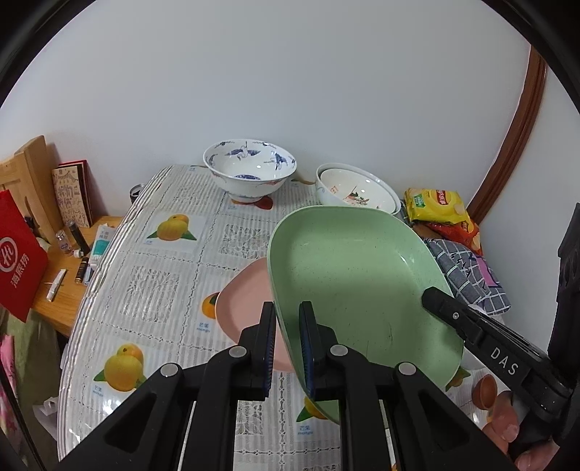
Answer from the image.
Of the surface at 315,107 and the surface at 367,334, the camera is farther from the surface at 315,107.
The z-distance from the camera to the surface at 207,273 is 30.1 cm.
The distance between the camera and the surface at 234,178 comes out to 33.5 cm.
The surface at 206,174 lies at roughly 46.6 cm from the camera.
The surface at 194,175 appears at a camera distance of 45.5 cm.
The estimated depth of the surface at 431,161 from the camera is 49.3 cm.
